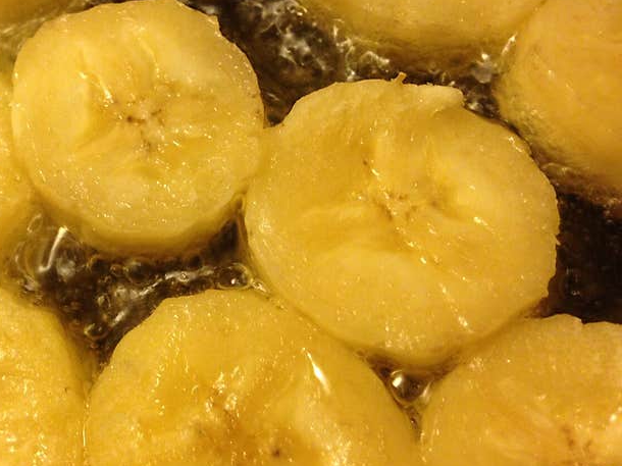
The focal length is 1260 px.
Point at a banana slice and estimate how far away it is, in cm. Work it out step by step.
Location: (245, 420)
Opposite edges: (92, 396), (416, 445)
Size in the image = √((416 − 92)² + (445 − 396)²) = 328 px
Real size ≈ 3.0 cm
Depth = focal length × real size / size in the image = 1260 × 3.0 / 328 = 11.5 cm
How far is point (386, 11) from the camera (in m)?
0.134
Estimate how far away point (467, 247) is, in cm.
12.1
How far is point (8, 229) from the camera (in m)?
0.127
